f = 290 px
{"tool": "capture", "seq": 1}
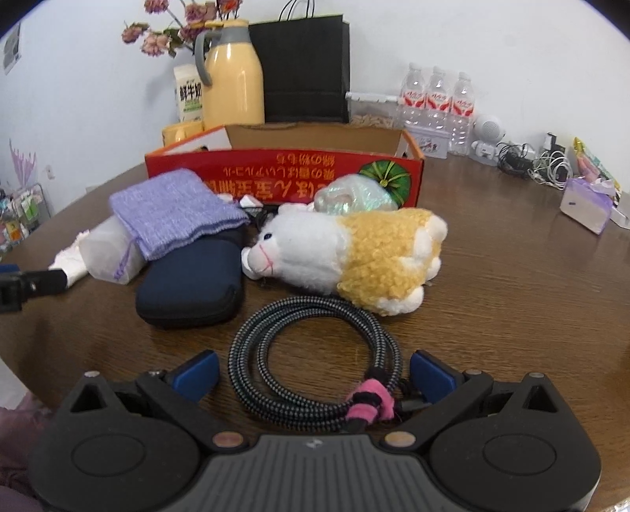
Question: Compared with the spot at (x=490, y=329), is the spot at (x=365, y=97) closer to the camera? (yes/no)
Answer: No

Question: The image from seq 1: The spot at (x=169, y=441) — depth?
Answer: ~2.0 inches

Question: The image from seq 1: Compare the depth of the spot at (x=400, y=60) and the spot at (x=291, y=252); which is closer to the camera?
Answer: The spot at (x=291, y=252)

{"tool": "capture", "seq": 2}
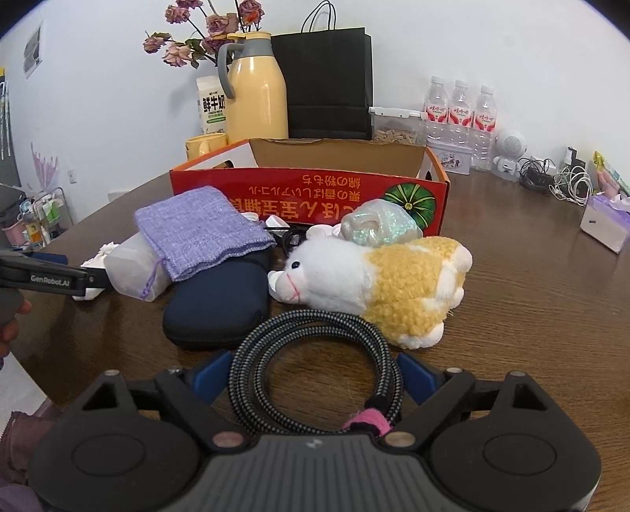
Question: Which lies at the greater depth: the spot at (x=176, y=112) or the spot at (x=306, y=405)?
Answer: The spot at (x=176, y=112)

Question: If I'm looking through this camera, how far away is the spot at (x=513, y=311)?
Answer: ~8.3 inches

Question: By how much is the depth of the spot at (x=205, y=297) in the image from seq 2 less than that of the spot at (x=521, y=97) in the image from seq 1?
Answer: 12.6 inches

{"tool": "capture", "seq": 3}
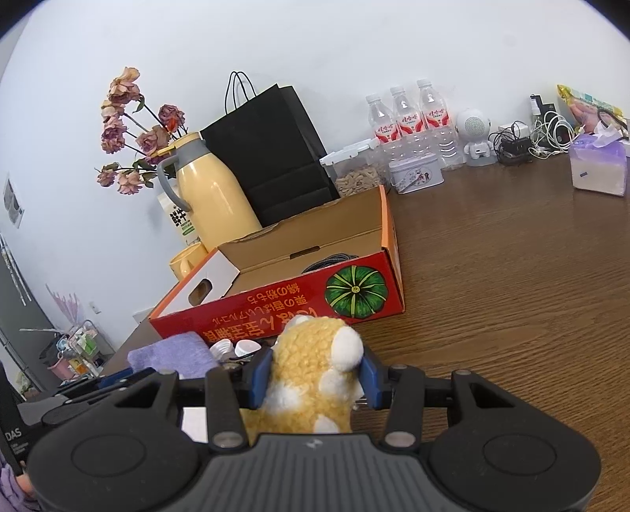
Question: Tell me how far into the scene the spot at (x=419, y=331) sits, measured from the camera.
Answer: ~9.8 inches

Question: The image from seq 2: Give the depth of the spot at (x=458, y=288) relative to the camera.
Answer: ~6.6 inches

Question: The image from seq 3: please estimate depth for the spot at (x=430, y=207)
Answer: ~18.5 inches

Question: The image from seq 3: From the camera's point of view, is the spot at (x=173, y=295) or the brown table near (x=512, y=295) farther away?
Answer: The spot at (x=173, y=295)

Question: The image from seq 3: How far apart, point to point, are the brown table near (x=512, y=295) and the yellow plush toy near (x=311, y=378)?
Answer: ~8.5 inches

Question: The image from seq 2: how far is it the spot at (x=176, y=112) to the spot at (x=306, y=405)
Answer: ~42.1 inches

